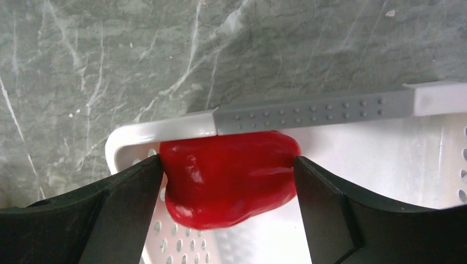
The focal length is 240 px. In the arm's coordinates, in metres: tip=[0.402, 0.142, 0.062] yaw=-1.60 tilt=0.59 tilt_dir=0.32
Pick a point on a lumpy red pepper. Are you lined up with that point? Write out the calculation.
Lumpy red pepper: at (229, 171)
Spot straight below the gripper: (228, 160)
Offset right in the image ≈ 0.003 m
Offset up in the image ≈ -0.003 m
Image right, in the arm's axes = (cos(yaw), sin(yaw)) = (cos(-1.60), sin(-1.60)) = (-0.029, -1.000)
Image up, in the arm's axes = (-sin(yaw), cos(yaw)) = (1.000, -0.029)
Move = offset right × image right + offset up × image up = 0.003 × (-0.029, -1.000) + (-0.003) × (1.000, -0.029) = (-0.003, -0.003) m
Target = tip + move = (0.402, 0.142) + (-0.003, -0.003) = (0.399, 0.139) m
Distance to move = √((-0.003)² + (-0.003)²) = 0.004 m
Lined up (within 0.02 m)? 0.004 < 0.02, so yes
